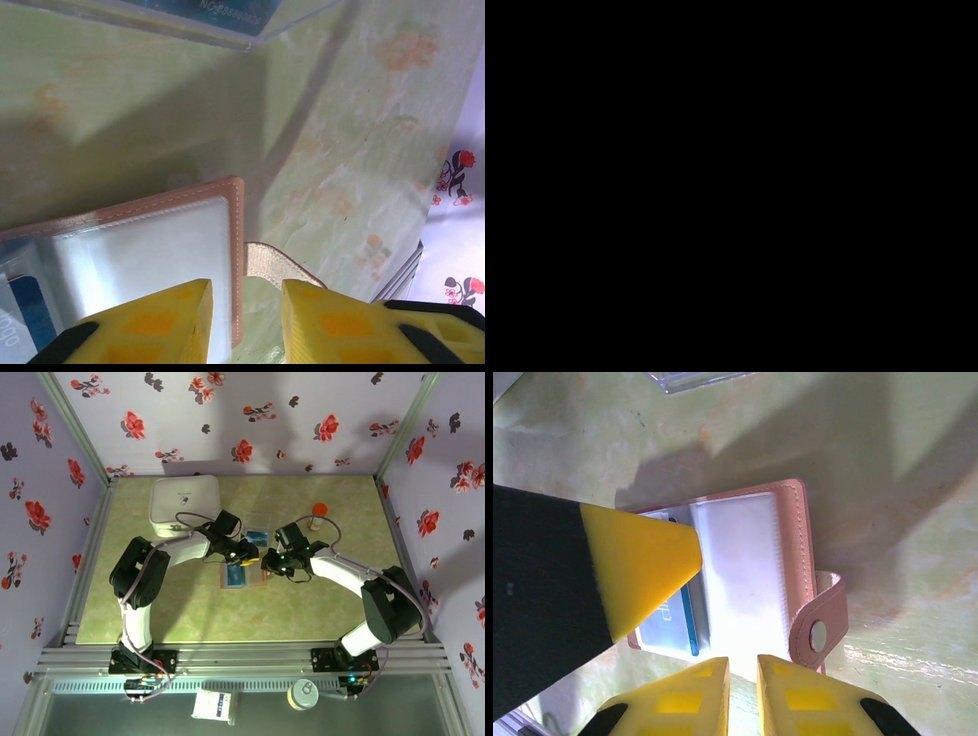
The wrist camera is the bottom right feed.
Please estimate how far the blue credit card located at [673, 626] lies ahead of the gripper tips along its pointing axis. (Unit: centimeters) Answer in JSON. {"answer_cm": 8.1}
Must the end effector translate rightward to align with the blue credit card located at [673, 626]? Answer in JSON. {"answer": false}
